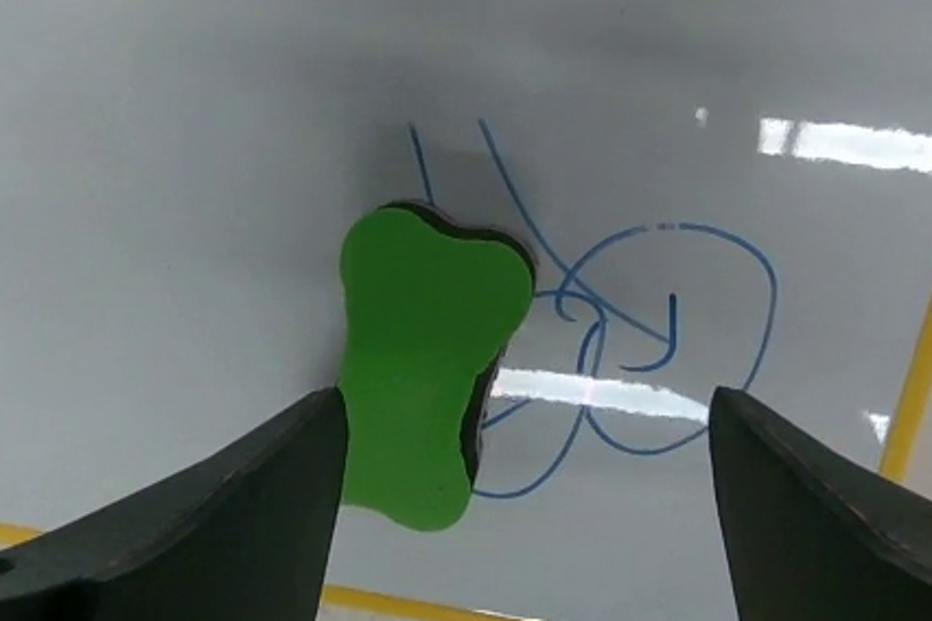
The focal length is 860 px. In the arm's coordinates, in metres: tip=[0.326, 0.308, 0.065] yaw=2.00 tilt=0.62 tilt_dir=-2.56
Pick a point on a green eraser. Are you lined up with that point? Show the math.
Green eraser: pixel (438, 291)
Where the gripper would land if it went straight down: (550, 329)
Gap right in the image ≈ -0.022 m
Gap up in the image ≈ 0.014 m
Image right, in the arm's axes = (cos(yaw), sin(yaw)) = (cos(2.00), sin(2.00)) = (-0.416, 0.909)
Image up, in the arm's axes = (-sin(yaw), cos(yaw)) = (-0.909, -0.416)
Move = gap right · image right + gap up · image up = -0.022 · (-0.416, 0.909) + 0.014 · (-0.909, -0.416) = (-0.004, -0.026) m
New position = tip + move = (0.326, 0.308) + (-0.004, -0.026) = (0.322, 0.282) m
Distance to move = √((-0.004)² + (-0.026)²) = 0.026 m
Lined up (within 0.02 m)? 0.026 ≥ 0.02, so no
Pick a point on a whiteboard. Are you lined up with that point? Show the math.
Whiteboard: pixel (677, 31)
Where the gripper would land if it went straight down: (550, 329)
Gap right in the image ≈ 0.026 m
Gap up in the image ≈ 0.066 m
Image right, in the arm's axes = (cos(yaw), sin(yaw)) = (cos(2.00), sin(2.00)) = (-0.416, 0.909)
Image up, in the arm's axes = (-sin(yaw), cos(yaw)) = (-0.909, -0.416)
Move = gap right · image right + gap up · image up = 0.026 · (-0.416, 0.909) + 0.066 · (-0.909, -0.416) = (-0.071, -0.004) m
New position = tip + move = (0.326, 0.308) + (-0.071, -0.004) = (0.255, 0.304) m
Distance to move = √((-0.071)² + (-0.004)²) = 0.071 m
Lined up (within 0.02 m)? 0.071 ≥ 0.02, so no
